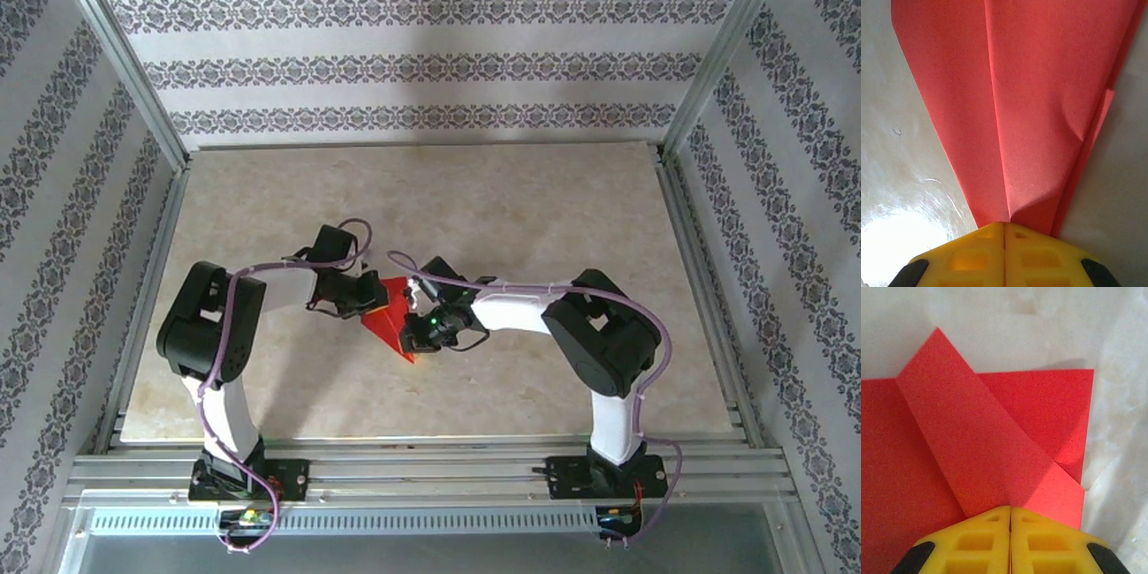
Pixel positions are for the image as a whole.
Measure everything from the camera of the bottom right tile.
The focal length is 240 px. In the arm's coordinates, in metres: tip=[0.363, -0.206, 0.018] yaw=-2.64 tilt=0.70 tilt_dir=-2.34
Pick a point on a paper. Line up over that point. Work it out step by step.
Paper: at (972, 442)
Spot straight below the gripper: (1006, 514)
Error right in the picture: about -0.016 m
Error up in the picture: about 0.035 m
Picture right, in the arm's axes = (cos(yaw), sin(yaw)) = (cos(-2.64), sin(-2.64)) = (-0.877, -0.481)
Picture up, in the arm's axes = (-sin(yaw), cos(yaw)) = (0.481, -0.877)
Move = error right * picture right + error up * picture up = -0.016 * (-0.877, -0.481) + 0.035 * (0.481, -0.877) = (0.031, -0.023) m
New position = tip + move = (0.363, -0.206) + (0.031, -0.023) = (0.394, -0.229) m
Length of the move = sqrt(0.031^2 + (-0.023)^2) = 0.039 m
Lined up to begin with (within 0.02 m)? 0.039 >= 0.02, so no
